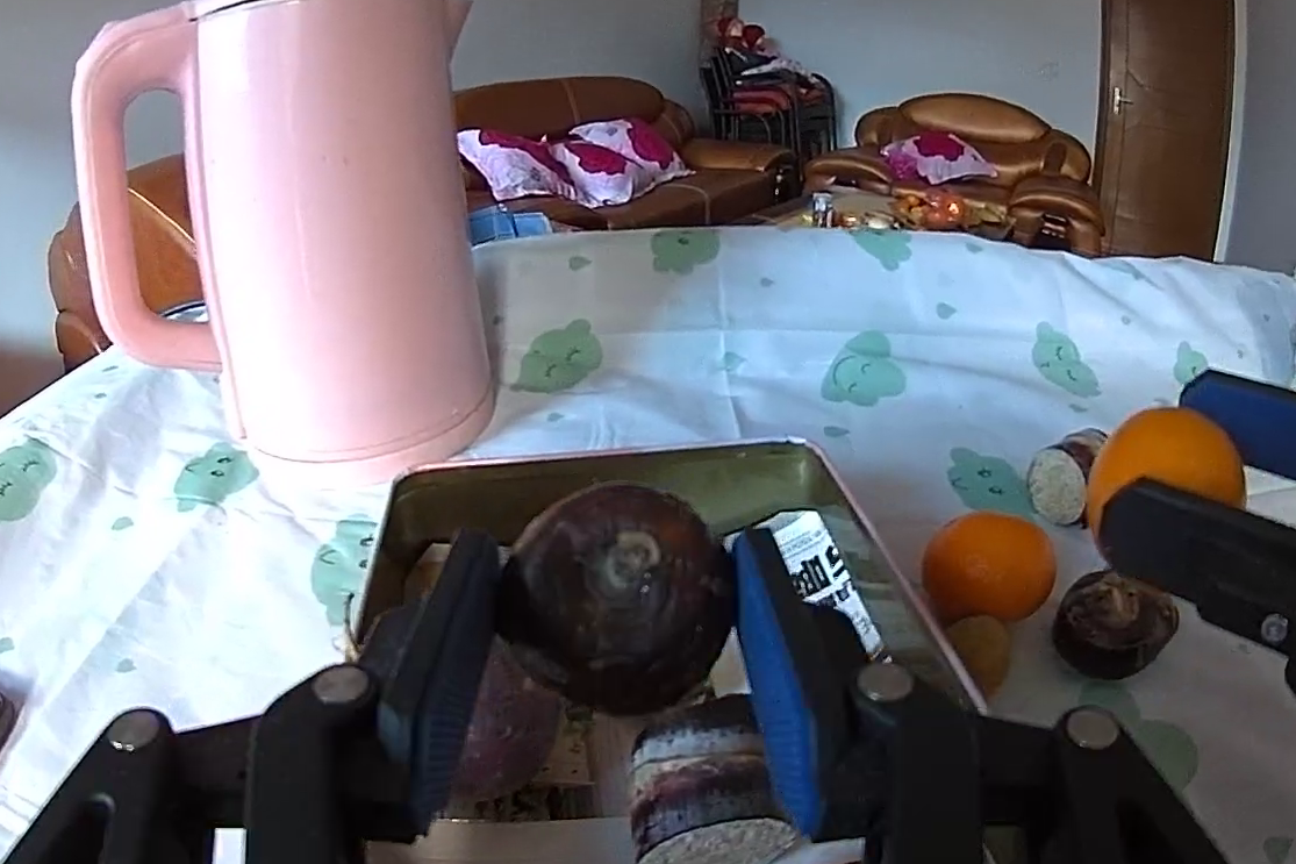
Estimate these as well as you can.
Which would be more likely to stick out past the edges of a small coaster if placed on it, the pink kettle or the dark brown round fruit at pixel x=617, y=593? The pink kettle.
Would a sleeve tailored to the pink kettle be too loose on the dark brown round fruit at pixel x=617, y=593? Yes.
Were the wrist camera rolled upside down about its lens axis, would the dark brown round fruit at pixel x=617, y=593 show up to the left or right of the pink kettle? Left.
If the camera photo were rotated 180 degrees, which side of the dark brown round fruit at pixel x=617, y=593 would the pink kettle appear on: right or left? Right.
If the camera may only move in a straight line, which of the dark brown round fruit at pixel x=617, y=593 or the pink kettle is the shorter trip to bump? The dark brown round fruit.
